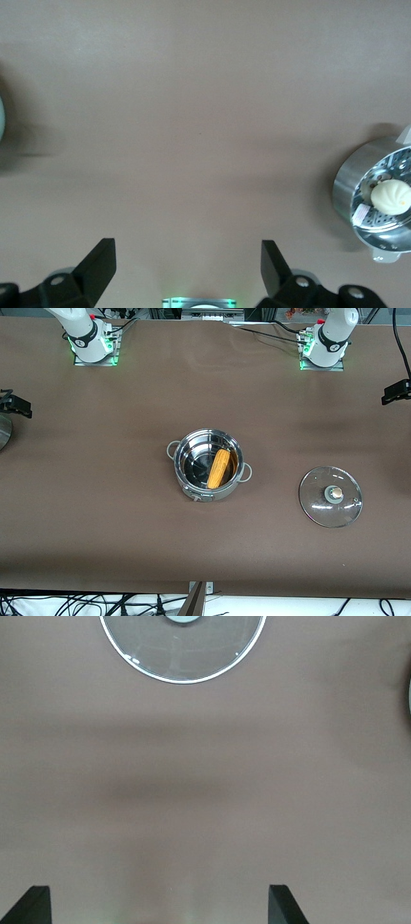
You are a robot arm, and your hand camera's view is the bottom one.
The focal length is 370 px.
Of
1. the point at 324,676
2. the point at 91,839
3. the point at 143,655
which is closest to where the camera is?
the point at 143,655

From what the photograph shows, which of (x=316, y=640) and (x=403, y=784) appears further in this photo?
(x=403, y=784)

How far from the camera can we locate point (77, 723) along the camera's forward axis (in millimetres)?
536

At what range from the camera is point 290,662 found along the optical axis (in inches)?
21.39

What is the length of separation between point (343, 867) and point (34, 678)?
1.921 feet

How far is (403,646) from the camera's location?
552 mm

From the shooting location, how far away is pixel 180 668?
1.730 ft

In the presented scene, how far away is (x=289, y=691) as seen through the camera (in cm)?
55.6

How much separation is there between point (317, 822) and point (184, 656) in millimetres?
345

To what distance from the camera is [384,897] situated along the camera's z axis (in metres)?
0.68

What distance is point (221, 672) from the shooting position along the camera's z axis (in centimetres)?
53.4

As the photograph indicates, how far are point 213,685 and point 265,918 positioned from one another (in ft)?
1.37

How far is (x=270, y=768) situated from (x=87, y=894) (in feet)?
1.22

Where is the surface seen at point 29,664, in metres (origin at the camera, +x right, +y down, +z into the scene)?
(-0.249, -0.149, 0.503)

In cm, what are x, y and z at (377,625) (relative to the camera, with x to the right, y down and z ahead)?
(24.9, -21.0, 53.9)

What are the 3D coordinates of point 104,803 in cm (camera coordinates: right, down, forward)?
(-16.0, 5.2, 57.7)

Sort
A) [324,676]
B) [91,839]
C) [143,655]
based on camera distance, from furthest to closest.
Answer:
[91,839]
[324,676]
[143,655]

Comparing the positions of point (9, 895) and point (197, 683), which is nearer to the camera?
point (197, 683)

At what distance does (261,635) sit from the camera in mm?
526

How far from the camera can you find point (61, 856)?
0.60 metres

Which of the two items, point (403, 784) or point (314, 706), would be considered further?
point (403, 784)

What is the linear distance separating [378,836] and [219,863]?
0.893 feet

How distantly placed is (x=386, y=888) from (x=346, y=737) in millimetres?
292
